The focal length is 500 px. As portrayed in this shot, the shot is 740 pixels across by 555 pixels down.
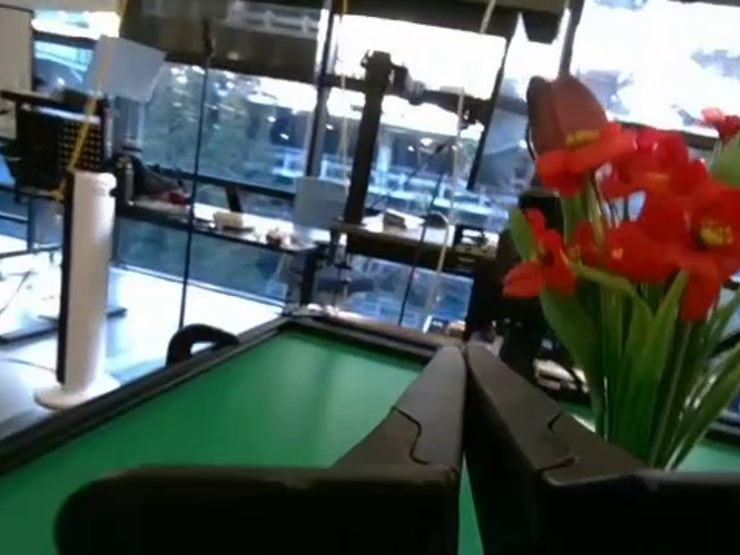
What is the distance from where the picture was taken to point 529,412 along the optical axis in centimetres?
7.2

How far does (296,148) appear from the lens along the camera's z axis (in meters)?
3.517

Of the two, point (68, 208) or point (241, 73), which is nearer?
point (68, 208)

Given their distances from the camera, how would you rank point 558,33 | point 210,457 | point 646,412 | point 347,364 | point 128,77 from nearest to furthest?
point 646,412, point 210,457, point 347,364, point 558,33, point 128,77

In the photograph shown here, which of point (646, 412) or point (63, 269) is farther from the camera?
point (63, 269)

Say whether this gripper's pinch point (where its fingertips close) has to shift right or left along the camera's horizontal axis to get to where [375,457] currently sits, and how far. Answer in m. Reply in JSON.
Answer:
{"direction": "left", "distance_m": 0.020}

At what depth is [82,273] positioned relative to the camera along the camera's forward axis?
81.80 inches

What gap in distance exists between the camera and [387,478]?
0.035 meters

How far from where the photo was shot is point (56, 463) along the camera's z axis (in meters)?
0.420

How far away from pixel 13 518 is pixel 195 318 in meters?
2.970

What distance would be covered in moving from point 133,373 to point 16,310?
1017 mm

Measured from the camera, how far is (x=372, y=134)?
114.7cm

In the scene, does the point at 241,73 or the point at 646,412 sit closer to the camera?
the point at 646,412

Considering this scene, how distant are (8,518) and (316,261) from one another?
6.639 feet

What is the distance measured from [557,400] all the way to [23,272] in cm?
378.8

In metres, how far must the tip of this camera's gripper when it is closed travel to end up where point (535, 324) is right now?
0.612

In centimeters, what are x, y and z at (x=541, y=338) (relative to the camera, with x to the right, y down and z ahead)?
(24.2, 8.6, 68.1)

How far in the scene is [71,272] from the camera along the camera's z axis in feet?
6.769

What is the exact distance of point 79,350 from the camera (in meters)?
2.165

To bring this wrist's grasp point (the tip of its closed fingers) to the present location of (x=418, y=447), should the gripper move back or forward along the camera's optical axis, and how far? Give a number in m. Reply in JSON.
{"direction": "back", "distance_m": 0.046}

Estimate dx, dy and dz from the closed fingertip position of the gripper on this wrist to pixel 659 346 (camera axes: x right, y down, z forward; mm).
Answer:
(95, 7, 81)

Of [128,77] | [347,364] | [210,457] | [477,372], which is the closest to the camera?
[477,372]

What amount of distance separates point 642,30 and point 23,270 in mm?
4248

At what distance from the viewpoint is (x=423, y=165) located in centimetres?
315.5

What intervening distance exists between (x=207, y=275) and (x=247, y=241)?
1769 millimetres

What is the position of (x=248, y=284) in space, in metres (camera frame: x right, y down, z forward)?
(-0.849, 0.050, 3.649)

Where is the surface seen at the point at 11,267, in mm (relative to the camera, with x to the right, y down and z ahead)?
(-2365, -65, 3520)
